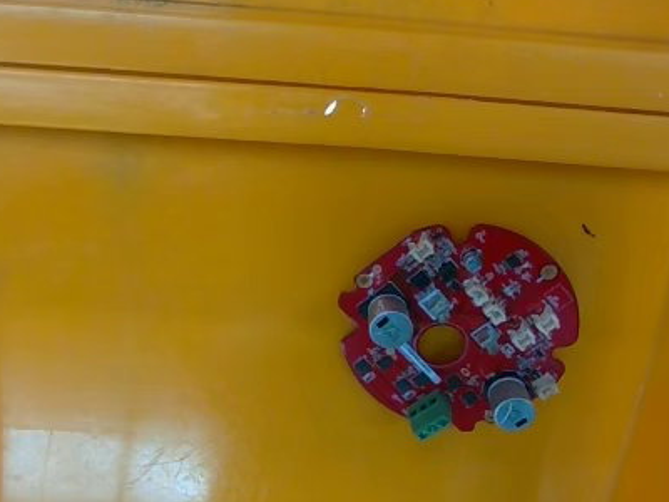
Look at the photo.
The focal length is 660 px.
### If the left and right halves of the photo were swapped, would the part of the yellow bin seen at (x=151, y=79) end up in the left half?
no

### In a horizontally flipped print of this photo, which half, right or left, should you tell a friend to check for the circuit board seen at (x=505, y=302)?
left

